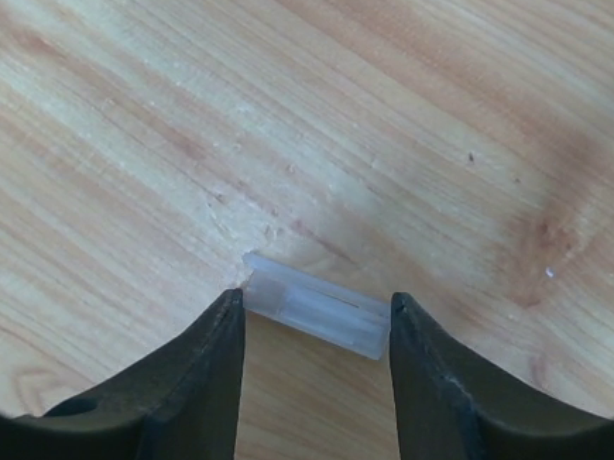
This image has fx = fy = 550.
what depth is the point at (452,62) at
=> 5.9 inches
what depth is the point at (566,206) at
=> 5.8 inches
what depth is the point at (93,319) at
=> 6.2 inches
